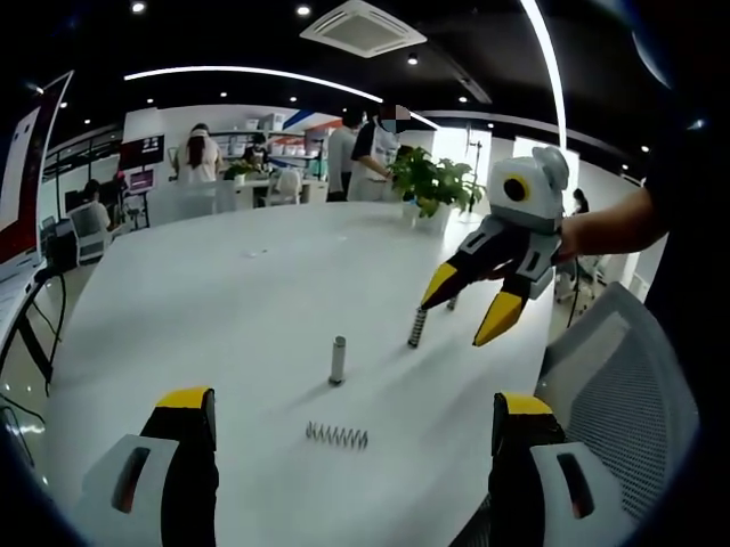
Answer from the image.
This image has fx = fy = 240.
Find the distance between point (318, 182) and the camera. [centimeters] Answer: That's 302.4 cm.
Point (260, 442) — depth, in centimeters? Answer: Approximately 15.8 cm.
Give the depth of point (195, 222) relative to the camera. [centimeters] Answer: Roughly 78.9 cm from the viewpoint.
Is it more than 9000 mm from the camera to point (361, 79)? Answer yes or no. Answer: no
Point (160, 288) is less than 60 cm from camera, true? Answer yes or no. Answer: yes
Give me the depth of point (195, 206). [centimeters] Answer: Somewhere near 87.3 cm.
